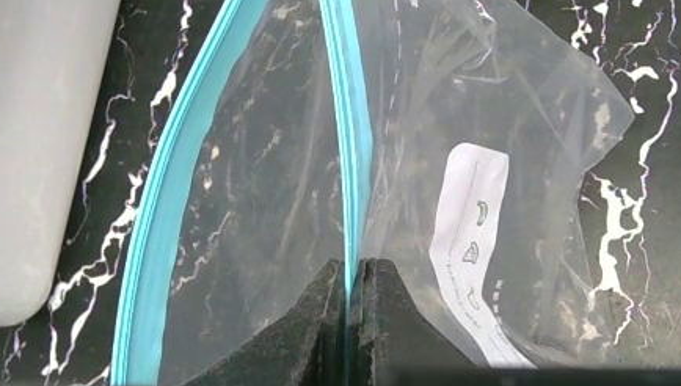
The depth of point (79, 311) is 46.9 centimeters.
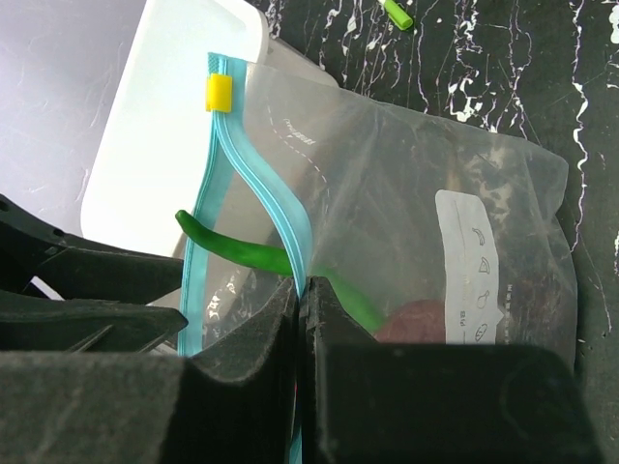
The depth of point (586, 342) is 27.9 centimeters.
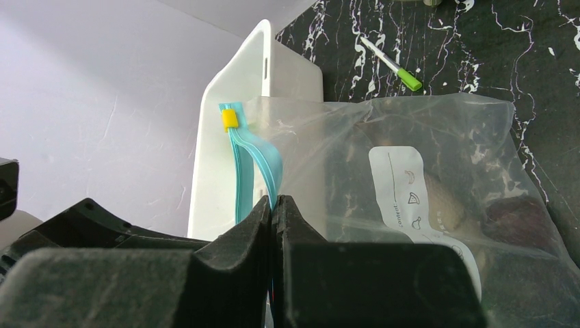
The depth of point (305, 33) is 65.5 centimeters.
